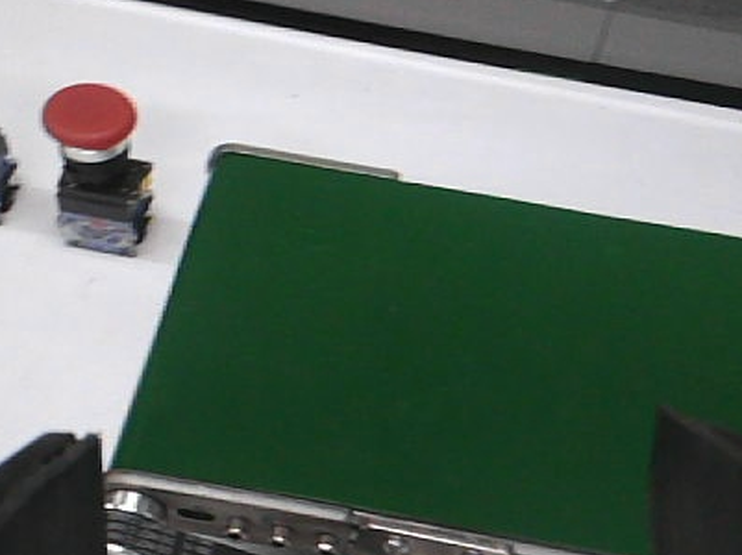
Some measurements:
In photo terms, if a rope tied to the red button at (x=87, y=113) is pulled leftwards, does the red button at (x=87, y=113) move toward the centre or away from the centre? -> away from the centre
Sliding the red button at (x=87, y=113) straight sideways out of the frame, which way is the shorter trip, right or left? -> left
